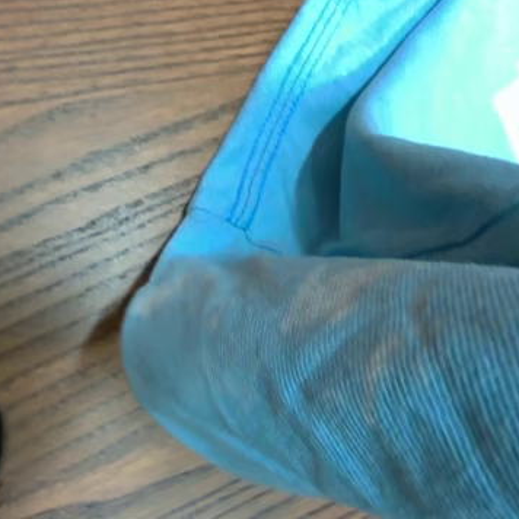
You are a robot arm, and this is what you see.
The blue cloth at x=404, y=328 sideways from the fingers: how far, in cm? right by 2.8 centimeters
